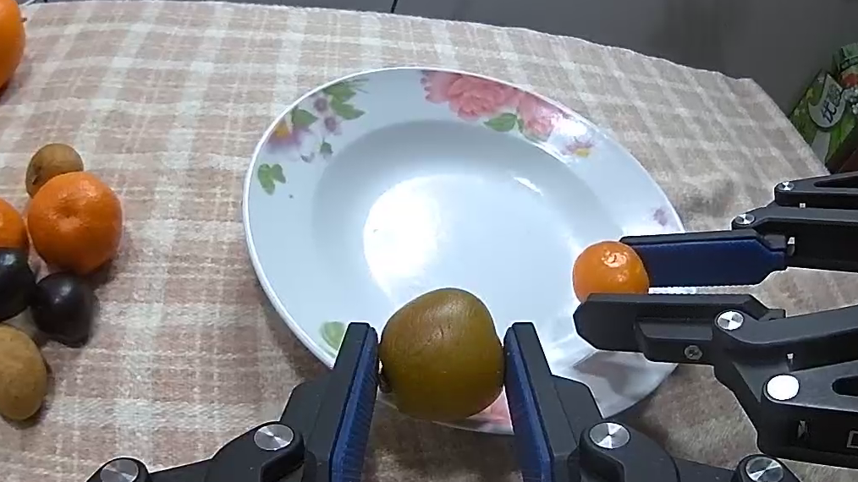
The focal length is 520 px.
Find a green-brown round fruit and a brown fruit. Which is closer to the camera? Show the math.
Green-brown round fruit: pixel (439, 346), depth ≈ 11.3 cm
Brown fruit: pixel (58, 159), depth ≈ 16.8 cm
Depths: 11.3 < 16.8
Closer to the camera: green-brown round fruit
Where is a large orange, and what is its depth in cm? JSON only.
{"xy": [72, 212], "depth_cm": 14.5}
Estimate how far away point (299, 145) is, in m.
0.197
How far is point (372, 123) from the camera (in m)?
0.228
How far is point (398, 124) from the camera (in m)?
0.235
